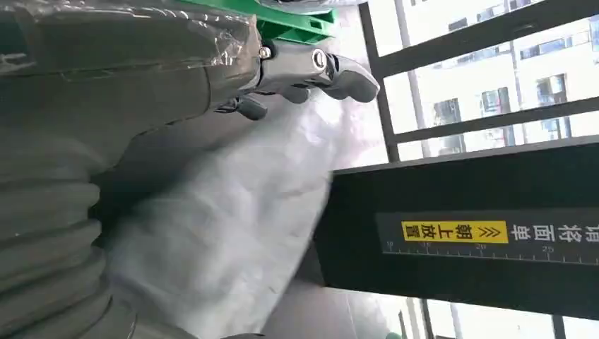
closest to lens, the spot at pixel (590, 149) or the spot at pixel (107, 221)	The spot at pixel (107, 221)
distance camera to the spot at pixel (139, 199)	20.9cm
the spot at pixel (326, 205) depth value	35.5cm
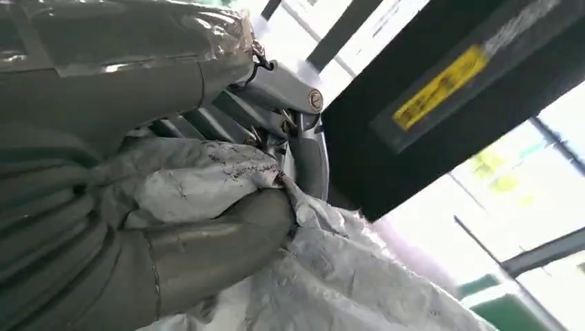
closest to lens, the spot at pixel (341, 103) or the spot at pixel (462, 250)	The spot at pixel (341, 103)
distance camera to the spot at pixel (333, 141)	34.2cm
